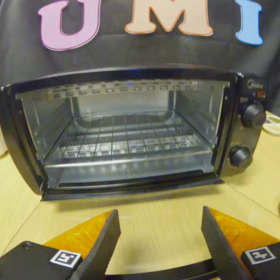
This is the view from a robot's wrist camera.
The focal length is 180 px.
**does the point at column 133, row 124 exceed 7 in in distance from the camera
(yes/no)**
Yes.

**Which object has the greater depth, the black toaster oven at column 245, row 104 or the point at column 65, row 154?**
point at column 65, row 154

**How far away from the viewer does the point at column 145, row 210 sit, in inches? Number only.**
9.3

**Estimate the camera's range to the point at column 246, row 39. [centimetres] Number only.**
55.8

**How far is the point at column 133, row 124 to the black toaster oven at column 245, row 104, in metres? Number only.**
0.244

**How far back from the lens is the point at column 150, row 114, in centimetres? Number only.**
42.1

